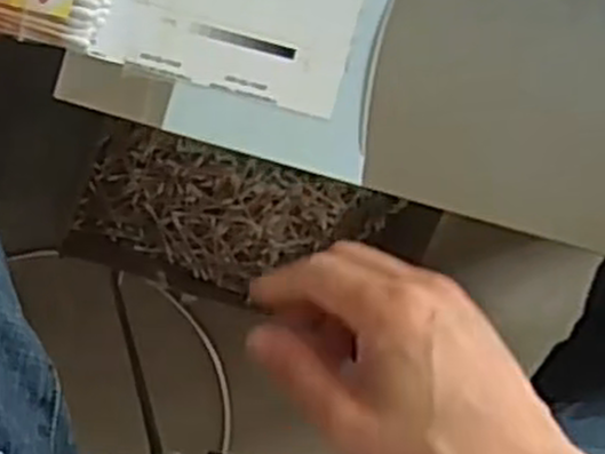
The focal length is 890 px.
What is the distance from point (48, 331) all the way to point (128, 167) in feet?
0.602

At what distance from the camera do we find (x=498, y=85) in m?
0.438

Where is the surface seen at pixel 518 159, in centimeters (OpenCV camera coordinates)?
(9.3, -3.3, 44.8)

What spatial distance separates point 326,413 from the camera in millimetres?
366

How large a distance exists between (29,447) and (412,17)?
0.867 ft

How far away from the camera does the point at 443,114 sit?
1.426ft

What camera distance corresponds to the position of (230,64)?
16.02 inches

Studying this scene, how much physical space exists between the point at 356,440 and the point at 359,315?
0.046 meters

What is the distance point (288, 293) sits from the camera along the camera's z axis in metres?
0.391

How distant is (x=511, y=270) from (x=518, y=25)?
22.25 inches

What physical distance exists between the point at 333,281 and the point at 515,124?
12.7cm

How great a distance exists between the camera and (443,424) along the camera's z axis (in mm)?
353

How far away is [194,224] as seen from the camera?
0.862 m

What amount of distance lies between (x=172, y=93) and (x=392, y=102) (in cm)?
10.0

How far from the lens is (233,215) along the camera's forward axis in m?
0.864

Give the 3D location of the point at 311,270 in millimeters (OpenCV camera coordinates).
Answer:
(1, 17, 383)

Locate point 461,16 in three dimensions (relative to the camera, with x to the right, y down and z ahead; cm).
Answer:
(6.8, -9.6, 42.8)

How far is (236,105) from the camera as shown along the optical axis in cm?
41.1
